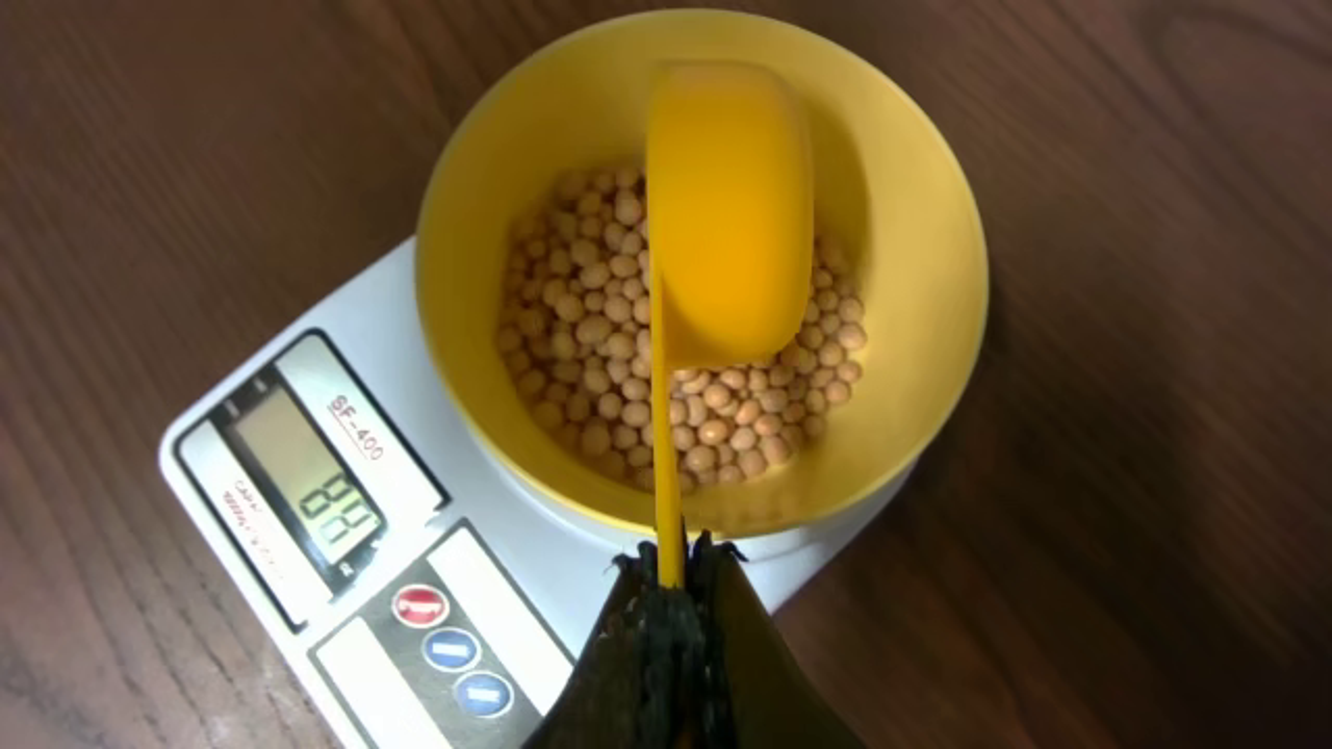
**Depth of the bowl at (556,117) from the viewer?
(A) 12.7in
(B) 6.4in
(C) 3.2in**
B

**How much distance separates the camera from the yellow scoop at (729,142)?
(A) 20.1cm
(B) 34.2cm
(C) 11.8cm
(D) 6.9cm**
C

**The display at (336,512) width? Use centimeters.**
1.7cm

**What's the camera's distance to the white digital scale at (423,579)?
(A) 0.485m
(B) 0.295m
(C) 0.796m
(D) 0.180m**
D

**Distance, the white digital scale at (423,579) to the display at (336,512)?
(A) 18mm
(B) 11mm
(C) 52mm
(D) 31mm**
D

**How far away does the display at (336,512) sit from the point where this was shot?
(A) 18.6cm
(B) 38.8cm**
A

